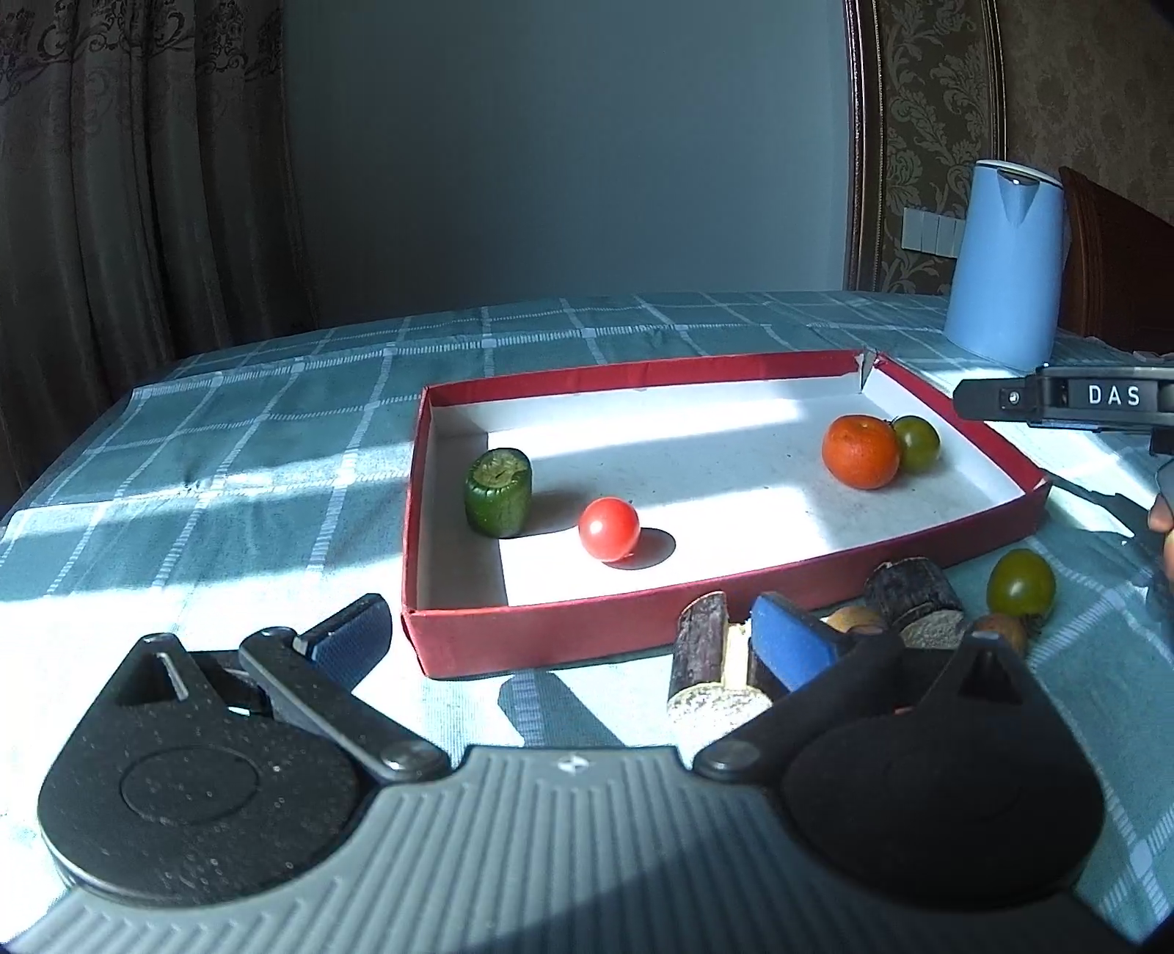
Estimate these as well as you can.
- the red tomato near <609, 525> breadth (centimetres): 2.5
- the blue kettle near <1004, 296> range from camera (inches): 17.5
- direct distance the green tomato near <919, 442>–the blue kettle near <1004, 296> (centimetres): 37.6
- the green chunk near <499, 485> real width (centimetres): 3.0
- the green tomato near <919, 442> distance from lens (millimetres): 269
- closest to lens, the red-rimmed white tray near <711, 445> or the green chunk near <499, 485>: green chunk
